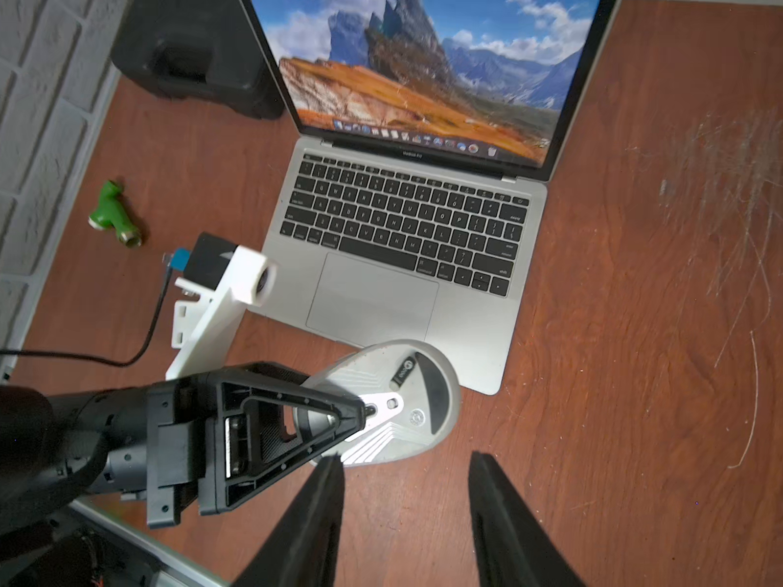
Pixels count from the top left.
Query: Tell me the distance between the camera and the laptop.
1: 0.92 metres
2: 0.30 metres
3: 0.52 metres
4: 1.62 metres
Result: 2: 0.30 metres
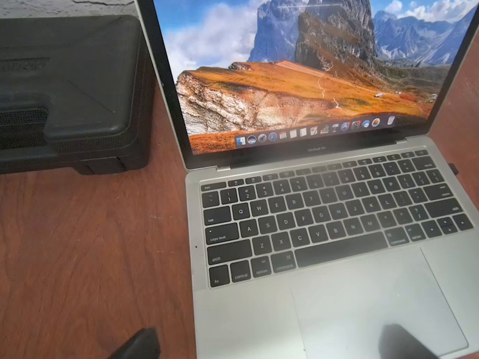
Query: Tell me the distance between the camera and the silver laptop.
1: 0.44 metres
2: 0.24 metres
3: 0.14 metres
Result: 2: 0.24 metres
